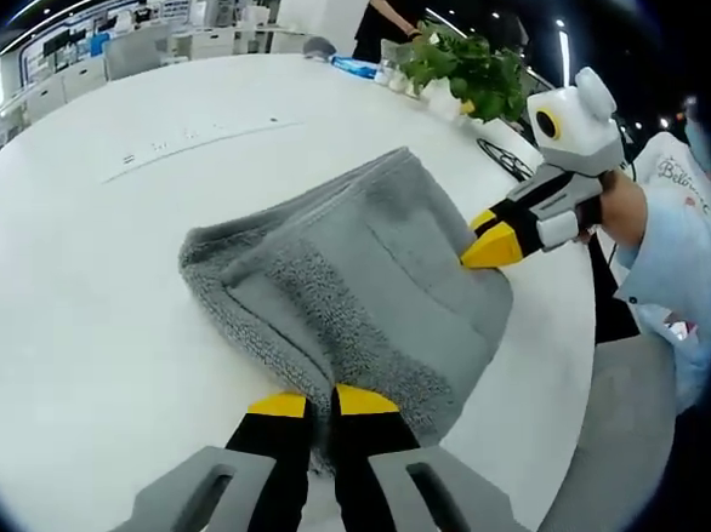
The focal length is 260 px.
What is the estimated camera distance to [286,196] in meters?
0.222

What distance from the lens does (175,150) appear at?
219 millimetres

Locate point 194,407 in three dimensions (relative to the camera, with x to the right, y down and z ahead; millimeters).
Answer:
(-88, 79, 106)

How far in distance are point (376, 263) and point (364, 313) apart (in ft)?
0.104

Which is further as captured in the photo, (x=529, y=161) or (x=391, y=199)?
(x=529, y=161)

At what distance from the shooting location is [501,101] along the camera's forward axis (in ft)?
1.484

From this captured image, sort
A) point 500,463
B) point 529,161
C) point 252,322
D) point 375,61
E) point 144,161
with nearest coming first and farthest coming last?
point 252,322
point 500,463
point 144,161
point 529,161
point 375,61

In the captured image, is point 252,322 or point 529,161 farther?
point 529,161

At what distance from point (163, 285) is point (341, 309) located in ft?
0.408

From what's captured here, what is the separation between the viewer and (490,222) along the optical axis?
0.637 feet

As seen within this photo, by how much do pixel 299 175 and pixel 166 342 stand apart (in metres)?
0.196

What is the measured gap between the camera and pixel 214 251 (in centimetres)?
11.8

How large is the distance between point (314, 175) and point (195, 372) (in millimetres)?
212

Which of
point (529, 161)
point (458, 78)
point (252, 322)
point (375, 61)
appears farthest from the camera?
point (375, 61)

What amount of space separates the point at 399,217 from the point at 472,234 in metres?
0.074

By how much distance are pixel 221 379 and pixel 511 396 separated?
225mm

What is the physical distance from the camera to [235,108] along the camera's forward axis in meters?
0.309

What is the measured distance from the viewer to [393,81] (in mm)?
616

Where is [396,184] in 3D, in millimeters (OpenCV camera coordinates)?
(28, -55, 168)

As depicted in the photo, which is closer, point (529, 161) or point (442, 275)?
point (442, 275)

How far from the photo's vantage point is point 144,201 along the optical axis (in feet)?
0.556

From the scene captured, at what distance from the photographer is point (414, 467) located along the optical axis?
0.175 feet

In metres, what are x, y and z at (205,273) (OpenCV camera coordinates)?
(-0.074, 0.003, 0.112)
